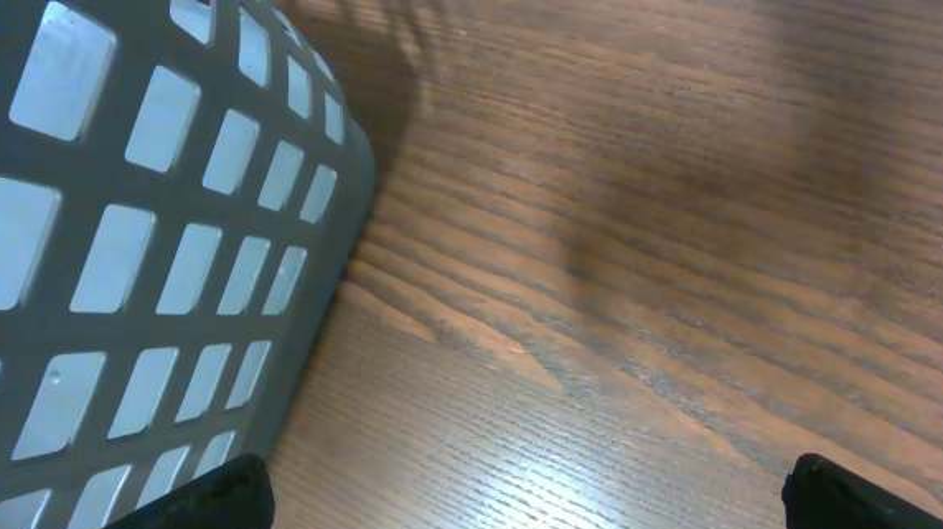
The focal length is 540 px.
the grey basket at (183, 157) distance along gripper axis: 2.4 inches
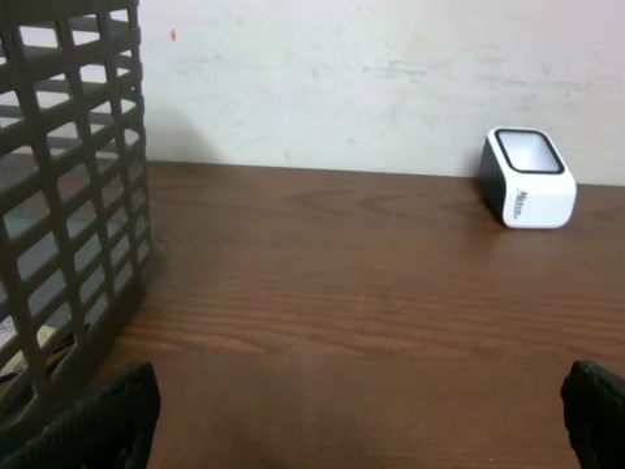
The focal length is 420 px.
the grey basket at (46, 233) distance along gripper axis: 4.3 inches
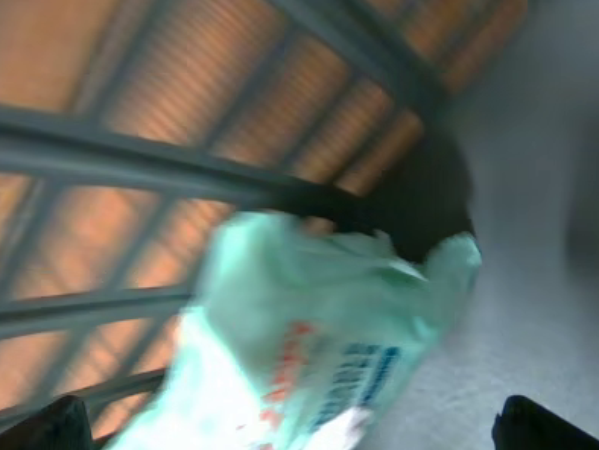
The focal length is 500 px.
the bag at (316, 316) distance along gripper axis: 0.7 inches
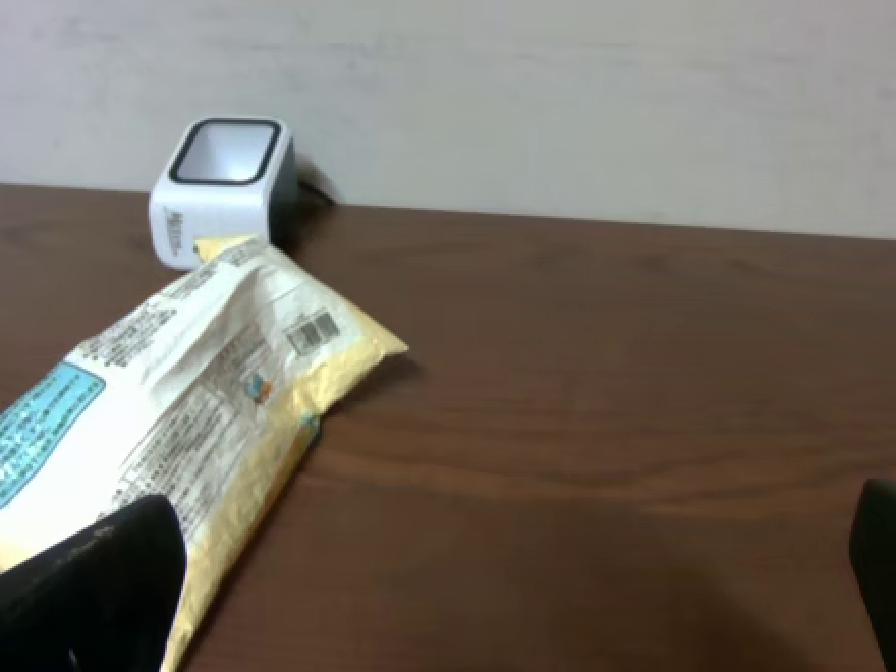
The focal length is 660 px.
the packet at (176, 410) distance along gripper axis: 6.2 inches
